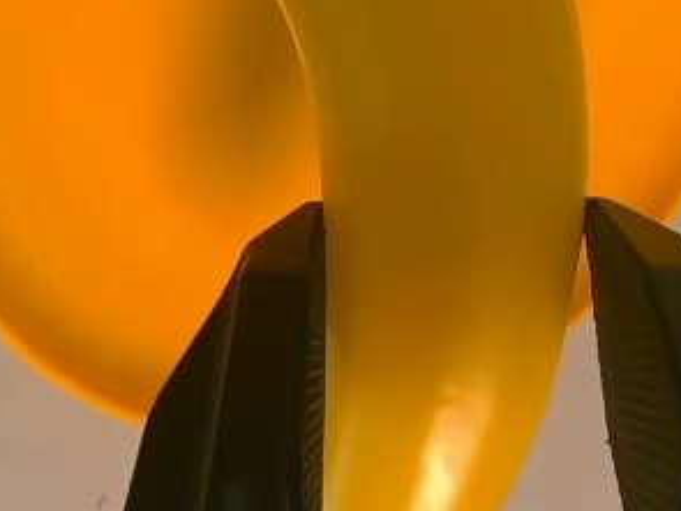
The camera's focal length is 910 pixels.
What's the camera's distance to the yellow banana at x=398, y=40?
11.1 cm
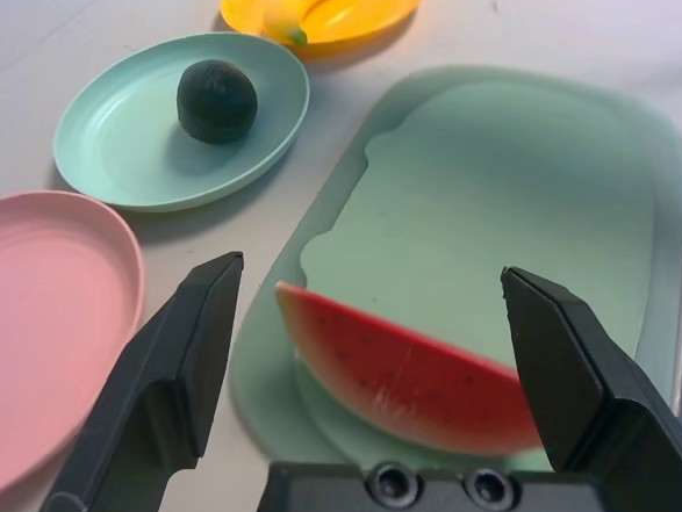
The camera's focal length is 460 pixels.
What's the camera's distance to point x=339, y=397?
19.5 cm
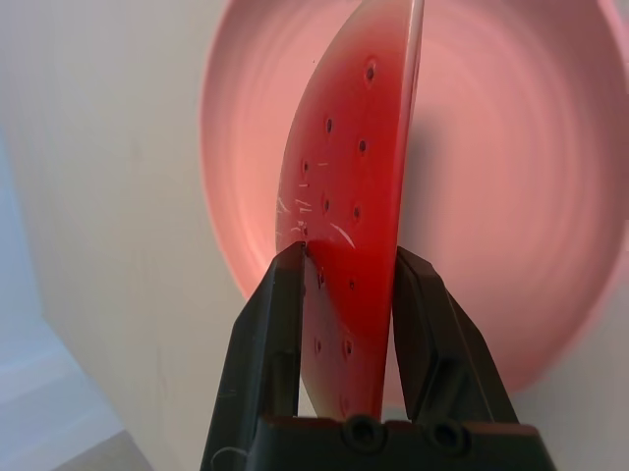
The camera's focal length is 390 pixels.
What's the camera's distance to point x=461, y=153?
14.4 cm
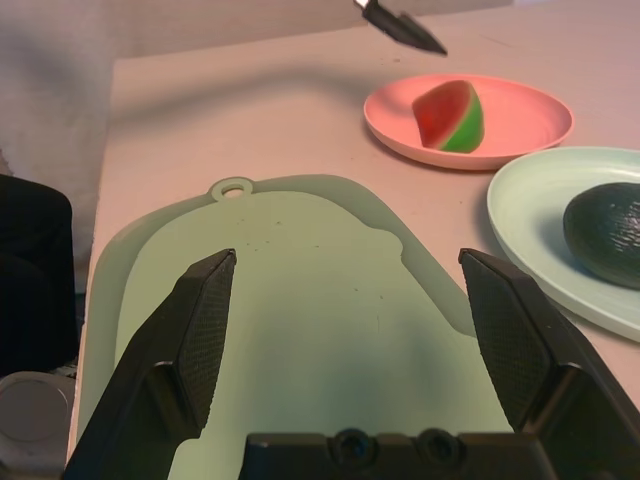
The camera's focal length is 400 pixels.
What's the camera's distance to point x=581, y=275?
23.8 cm
